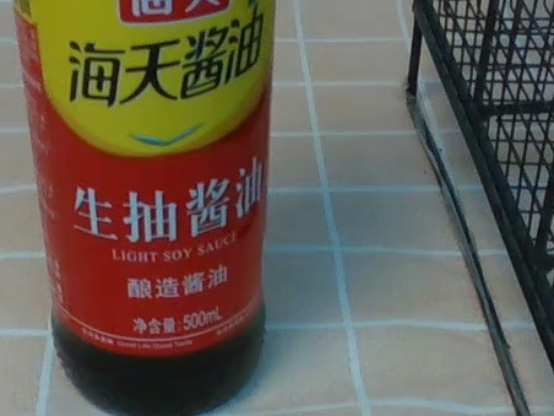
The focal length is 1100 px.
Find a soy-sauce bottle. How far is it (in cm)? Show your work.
Position in the image: (155, 157)
Edges: (34, 157), (267, 157)
Size in pixels = 267 - 34 = 233 px
Real size ≈ 5.9 cm
Depth = focal length · real size / size in pixels = 1100 · 5.9 / 233 = 27.9 cm
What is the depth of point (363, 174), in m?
0.422
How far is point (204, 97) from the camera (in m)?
0.251
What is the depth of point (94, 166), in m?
0.263
